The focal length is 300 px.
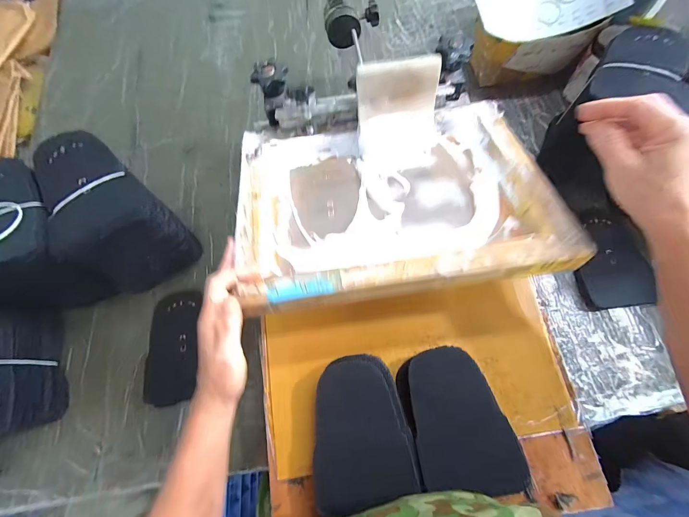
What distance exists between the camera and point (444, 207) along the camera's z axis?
0.37 meters

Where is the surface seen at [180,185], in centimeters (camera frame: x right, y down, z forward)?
(-28.0, -12.6, 51.5)

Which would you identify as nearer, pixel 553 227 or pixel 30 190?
pixel 553 227

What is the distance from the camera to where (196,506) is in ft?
0.89

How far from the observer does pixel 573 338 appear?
0.41 m

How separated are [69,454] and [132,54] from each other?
0.71 metres

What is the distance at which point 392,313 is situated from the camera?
15.12 inches

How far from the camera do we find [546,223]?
0.32 metres

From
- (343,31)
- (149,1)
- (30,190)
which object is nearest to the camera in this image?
(30,190)

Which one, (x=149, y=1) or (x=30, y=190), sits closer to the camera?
(x=30, y=190)

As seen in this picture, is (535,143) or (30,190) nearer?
(30,190)

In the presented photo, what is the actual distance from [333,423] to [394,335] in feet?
0.40

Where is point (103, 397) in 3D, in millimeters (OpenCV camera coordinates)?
(-326, 187, 406)

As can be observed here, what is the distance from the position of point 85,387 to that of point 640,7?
102.0cm

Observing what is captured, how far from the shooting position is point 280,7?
639mm

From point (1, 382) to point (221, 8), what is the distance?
2.461ft

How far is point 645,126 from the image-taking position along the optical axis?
0.839 feet

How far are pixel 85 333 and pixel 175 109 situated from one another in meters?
0.42

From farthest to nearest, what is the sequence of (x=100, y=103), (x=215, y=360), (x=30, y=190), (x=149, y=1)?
(x=149, y=1), (x=100, y=103), (x=30, y=190), (x=215, y=360)

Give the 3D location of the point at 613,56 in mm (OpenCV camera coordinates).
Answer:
(350, -263, 391)

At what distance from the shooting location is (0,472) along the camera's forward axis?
38.1 cm

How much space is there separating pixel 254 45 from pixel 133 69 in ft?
0.81

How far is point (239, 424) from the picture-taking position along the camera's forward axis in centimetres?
39.0
